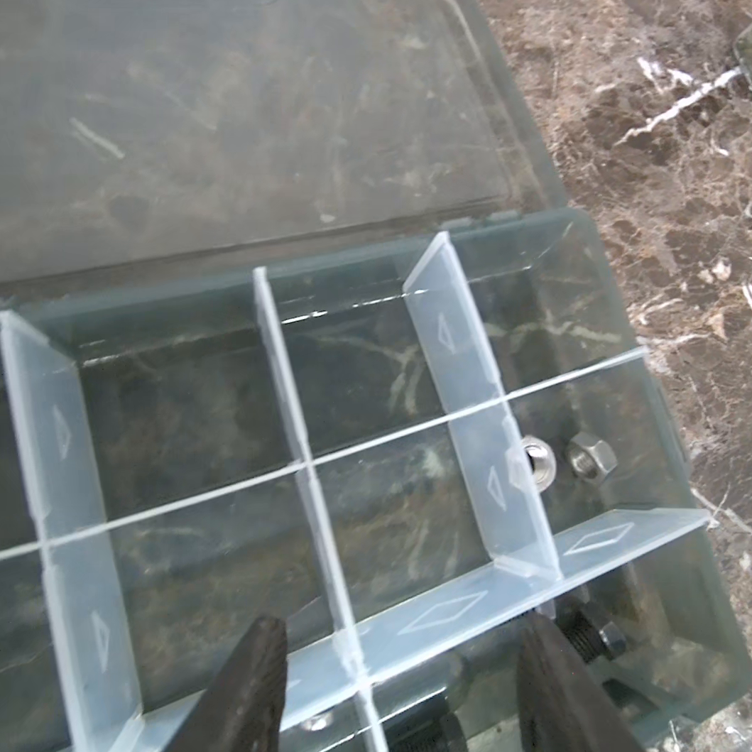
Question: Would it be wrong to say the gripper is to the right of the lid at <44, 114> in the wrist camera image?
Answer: no

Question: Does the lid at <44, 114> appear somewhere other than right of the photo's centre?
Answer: yes

